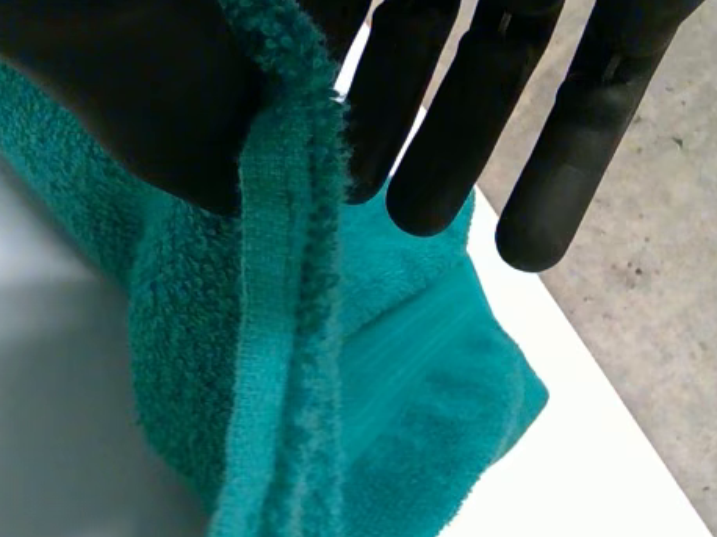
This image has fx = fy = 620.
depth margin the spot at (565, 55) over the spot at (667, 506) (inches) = 3.1
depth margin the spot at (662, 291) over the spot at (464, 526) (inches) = 11.1
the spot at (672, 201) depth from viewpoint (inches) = 21.3
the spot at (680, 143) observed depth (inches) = 21.1
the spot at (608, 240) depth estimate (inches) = 22.5
